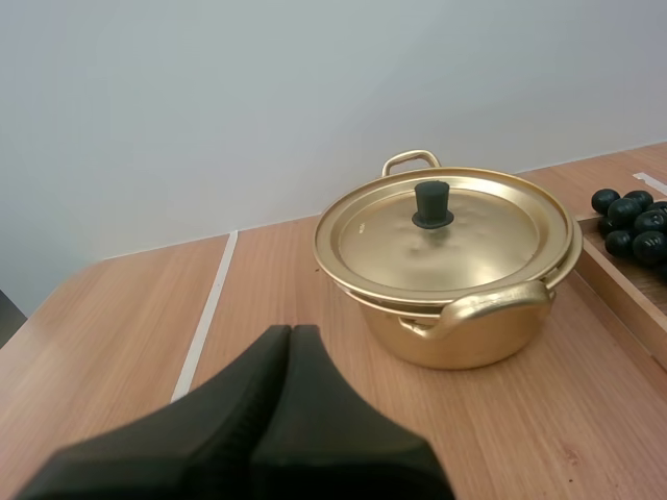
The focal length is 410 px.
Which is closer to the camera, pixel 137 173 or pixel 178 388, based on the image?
pixel 178 388

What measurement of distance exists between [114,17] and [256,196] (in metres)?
0.22

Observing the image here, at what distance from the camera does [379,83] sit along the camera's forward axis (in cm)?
42.1

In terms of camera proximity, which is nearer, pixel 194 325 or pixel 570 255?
pixel 570 255

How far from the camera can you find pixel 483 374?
0.26 m

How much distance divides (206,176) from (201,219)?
58 millimetres

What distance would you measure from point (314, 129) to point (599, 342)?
331mm

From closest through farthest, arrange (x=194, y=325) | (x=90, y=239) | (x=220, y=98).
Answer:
(x=194, y=325) < (x=220, y=98) < (x=90, y=239)

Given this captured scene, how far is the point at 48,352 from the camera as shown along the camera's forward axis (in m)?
0.38

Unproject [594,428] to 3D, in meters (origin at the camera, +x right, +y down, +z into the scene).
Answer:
(0.136, 0.097, 0.215)

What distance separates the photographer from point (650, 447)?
20.2cm

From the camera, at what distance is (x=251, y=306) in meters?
0.37

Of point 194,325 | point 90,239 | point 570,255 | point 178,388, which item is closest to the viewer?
point 570,255

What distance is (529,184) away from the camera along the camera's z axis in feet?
0.97

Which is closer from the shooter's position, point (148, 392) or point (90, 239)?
point (148, 392)

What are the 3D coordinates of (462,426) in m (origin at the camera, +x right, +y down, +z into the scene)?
(0.070, 0.103, 0.233)

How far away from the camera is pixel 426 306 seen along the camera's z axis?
21.9cm

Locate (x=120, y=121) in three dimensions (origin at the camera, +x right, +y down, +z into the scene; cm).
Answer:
(-23.6, -13.7, 43.0)

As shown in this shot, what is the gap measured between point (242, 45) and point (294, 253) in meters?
0.21

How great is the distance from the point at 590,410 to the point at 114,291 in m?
0.46

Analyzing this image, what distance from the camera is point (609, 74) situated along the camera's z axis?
16.74 inches

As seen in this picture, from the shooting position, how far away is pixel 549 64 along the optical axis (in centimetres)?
41.7

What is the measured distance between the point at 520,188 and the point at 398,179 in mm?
96
